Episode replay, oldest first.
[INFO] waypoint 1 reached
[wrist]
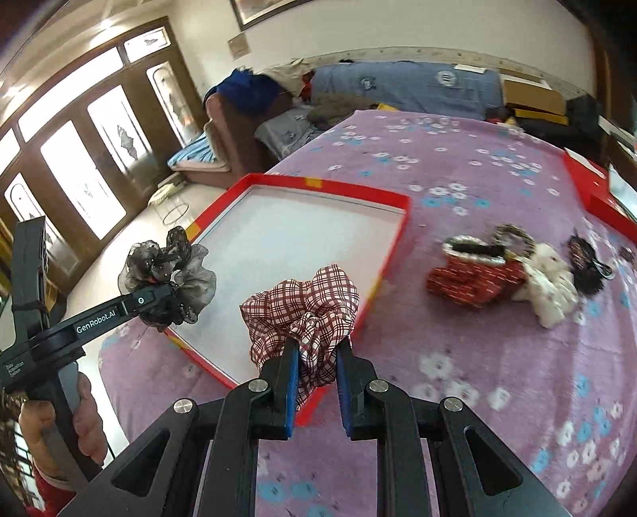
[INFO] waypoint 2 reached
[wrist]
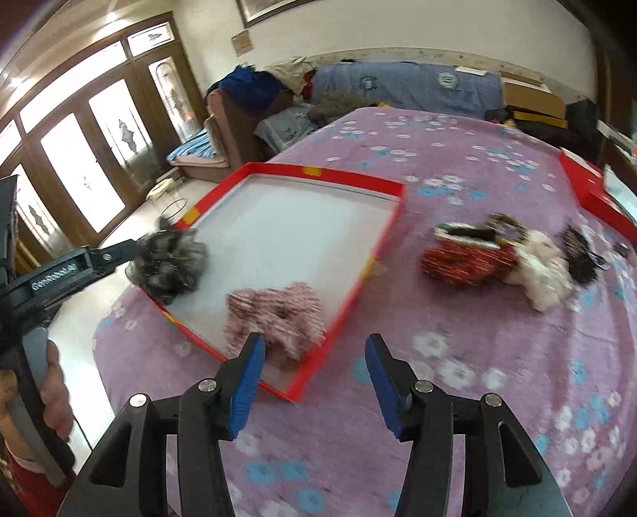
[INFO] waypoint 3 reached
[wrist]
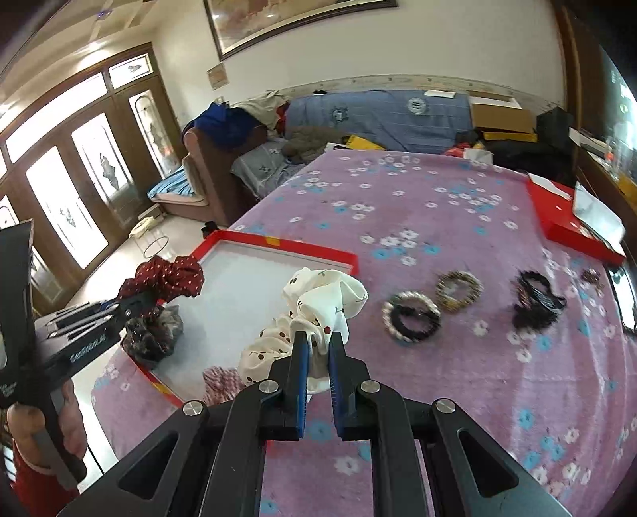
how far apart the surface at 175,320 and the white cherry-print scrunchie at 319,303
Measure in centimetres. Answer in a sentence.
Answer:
The distance is about 24 cm.
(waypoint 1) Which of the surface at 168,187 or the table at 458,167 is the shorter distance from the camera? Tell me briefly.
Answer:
The table at 458,167, it seems.
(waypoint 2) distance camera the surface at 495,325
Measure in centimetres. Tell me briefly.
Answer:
Approximately 17 cm.
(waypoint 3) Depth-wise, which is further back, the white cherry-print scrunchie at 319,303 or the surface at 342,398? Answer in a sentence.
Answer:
I'd go with the white cherry-print scrunchie at 319,303.
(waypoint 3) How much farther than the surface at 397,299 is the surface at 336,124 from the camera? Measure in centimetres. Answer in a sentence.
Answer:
It's 132 cm farther away.
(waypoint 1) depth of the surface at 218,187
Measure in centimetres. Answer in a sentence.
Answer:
That's 229 cm.
